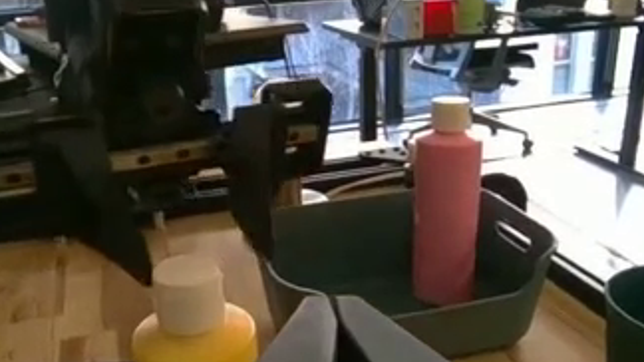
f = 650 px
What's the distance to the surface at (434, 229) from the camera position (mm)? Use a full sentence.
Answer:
The surface at (434, 229) has a depth from the camera of 501 millimetres.
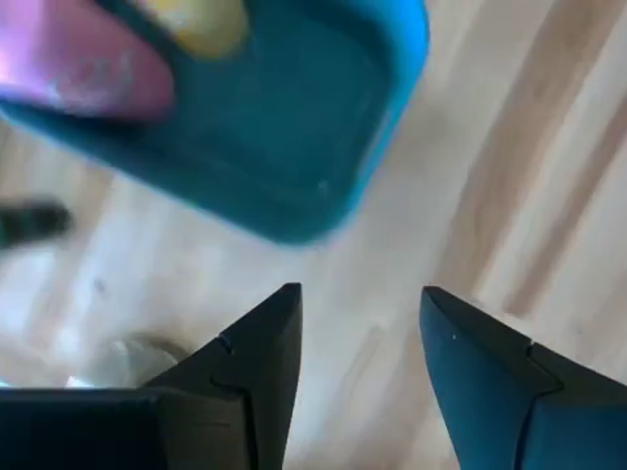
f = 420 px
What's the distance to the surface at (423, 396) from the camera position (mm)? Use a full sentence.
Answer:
The surface at (423, 396) has a depth from the camera of 313 millimetres.
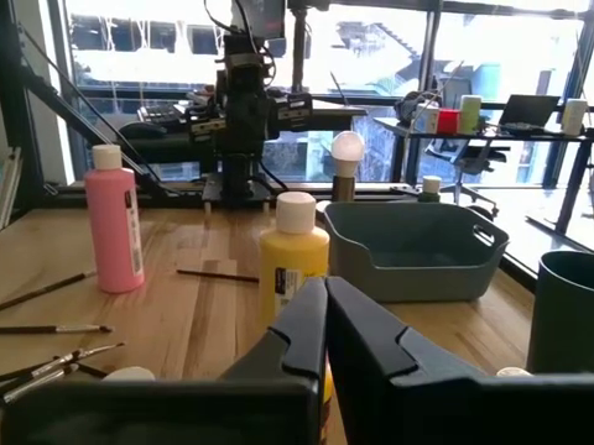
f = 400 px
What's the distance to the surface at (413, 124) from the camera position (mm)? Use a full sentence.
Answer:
The surface at (413, 124) has a depth from the camera of 2415 millimetres.
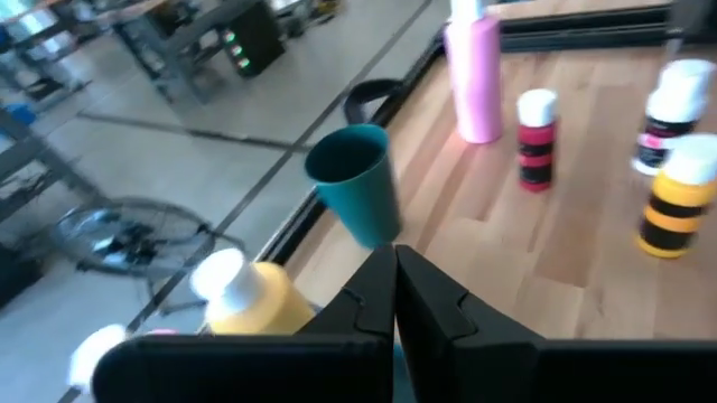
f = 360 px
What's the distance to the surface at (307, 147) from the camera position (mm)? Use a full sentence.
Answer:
The surface at (307, 147) has a depth from the camera of 2249 millimetres.
